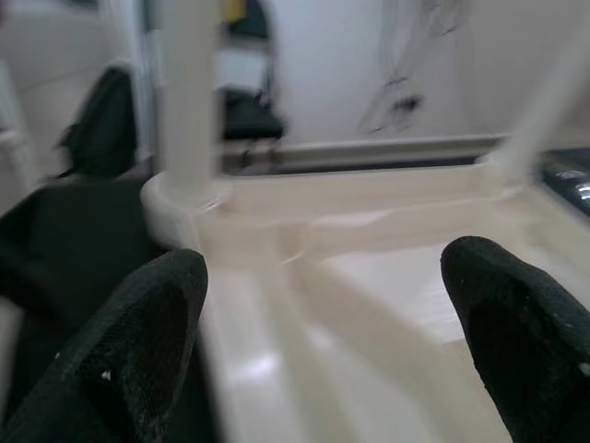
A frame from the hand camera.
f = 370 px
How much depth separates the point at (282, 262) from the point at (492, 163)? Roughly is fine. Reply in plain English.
The range offset of the point at (492, 163) beyond the point at (282, 262) is 0.13 m.

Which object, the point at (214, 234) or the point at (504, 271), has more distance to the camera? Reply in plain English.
In terms of distance to the camera, between the point at (214, 234) and the point at (504, 271) the larger belongs to the point at (214, 234).

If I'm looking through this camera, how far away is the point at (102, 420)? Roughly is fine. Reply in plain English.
The depth of the point at (102, 420) is 0.06 m.

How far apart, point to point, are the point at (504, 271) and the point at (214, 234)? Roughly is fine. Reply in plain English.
The segment joining the point at (504, 271) and the point at (214, 234) has a length of 0.23 m.

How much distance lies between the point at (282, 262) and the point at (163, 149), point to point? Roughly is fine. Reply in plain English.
The segment joining the point at (282, 262) and the point at (163, 149) has a length of 0.12 m.

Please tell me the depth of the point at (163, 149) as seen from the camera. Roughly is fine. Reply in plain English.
The distance from the camera to the point at (163, 149) is 0.28 m.

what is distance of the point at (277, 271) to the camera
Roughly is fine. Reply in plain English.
The picture puts the point at (277, 271) at a depth of 0.28 m.

